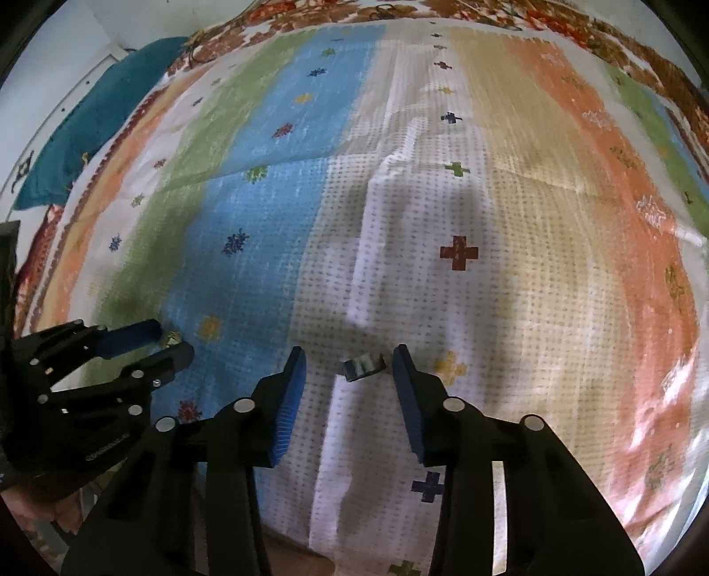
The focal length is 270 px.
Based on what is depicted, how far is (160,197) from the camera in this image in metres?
0.22

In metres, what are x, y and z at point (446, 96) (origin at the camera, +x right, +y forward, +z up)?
(0.079, 0.181, 0.165)

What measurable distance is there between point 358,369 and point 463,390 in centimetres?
5.0

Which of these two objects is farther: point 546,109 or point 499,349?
point 546,109

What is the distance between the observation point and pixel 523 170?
140 mm

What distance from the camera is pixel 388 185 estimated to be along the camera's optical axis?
154mm

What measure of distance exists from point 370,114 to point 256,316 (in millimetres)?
174

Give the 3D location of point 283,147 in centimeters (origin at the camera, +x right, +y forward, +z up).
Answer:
(-5.6, 19.3, 11.3)

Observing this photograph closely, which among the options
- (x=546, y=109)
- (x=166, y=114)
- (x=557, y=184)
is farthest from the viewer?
(x=166, y=114)

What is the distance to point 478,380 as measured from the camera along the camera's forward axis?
0.11 meters

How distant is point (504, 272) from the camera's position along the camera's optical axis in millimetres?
123

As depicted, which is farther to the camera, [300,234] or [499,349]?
[300,234]

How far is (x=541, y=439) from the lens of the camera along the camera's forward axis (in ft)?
0.18

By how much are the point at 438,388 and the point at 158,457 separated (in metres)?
0.09

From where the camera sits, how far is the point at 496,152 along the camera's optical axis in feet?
0.49

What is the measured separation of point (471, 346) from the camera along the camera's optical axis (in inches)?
4.57

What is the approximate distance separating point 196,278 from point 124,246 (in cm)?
13.6

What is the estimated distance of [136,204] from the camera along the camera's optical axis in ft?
0.74

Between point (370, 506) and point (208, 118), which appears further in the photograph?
point (208, 118)

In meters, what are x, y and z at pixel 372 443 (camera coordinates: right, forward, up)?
(0.008, 0.110, -0.070)

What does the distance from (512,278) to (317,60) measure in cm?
33.8

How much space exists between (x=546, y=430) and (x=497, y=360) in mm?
55

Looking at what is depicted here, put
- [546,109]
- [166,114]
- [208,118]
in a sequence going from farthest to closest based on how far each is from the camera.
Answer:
[166,114], [208,118], [546,109]
